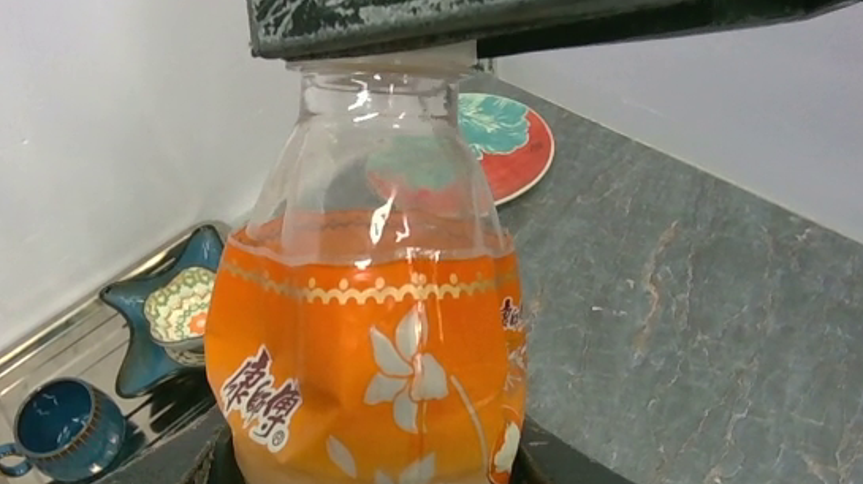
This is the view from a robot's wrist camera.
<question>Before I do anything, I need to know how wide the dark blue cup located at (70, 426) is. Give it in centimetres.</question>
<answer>roughly 9.3 cm</answer>
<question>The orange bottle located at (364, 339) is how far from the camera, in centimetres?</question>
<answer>8.7 cm or so.</answer>
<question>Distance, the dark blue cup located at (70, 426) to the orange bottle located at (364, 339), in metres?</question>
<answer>Looks like 0.560 m.</answer>
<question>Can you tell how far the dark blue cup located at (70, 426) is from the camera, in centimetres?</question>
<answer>Roughly 56.3 cm from the viewpoint.</answer>
